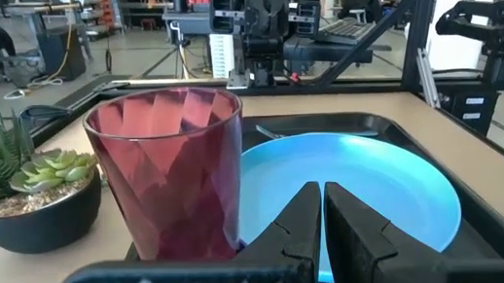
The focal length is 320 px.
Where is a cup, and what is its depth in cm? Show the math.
Pixel: (190, 224)
Edges: (105, 174), (239, 174)
Span in the image = 239 - 105 = 134 px
Actual span ≈ 7.7 cm
Distance from the camera = focal length · actual span / span in the image = 320 · 7.7 / 134 = 18.4 cm
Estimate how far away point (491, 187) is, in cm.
42.6
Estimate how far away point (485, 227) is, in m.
0.323
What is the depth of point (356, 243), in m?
0.068
